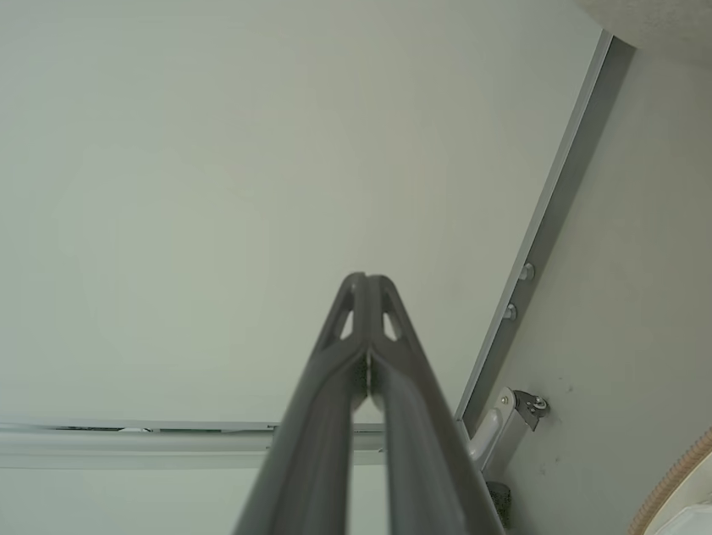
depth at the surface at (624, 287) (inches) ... 24.4
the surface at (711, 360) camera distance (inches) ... 19.0
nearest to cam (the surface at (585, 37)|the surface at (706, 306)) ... surface at (706, 306)
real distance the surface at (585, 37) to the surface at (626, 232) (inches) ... 11.5
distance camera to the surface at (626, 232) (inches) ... 24.3
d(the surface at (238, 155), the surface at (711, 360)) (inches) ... 26.5
